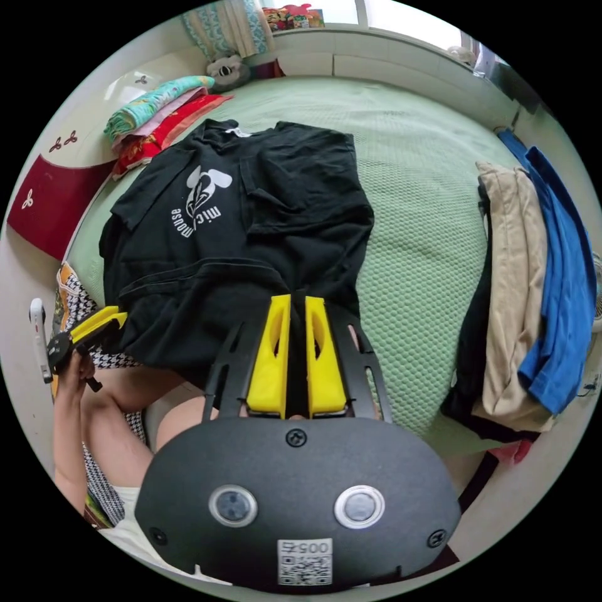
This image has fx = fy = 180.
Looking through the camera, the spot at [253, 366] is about 73 millimeters away.
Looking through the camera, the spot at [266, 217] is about 209 millimeters away.
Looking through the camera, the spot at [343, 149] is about 226 millimeters away.
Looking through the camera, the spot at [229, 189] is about 221 millimeters away.
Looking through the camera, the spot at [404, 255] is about 182 millimeters away.
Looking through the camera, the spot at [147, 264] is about 218 millimeters away.
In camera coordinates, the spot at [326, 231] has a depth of 192 millimeters.
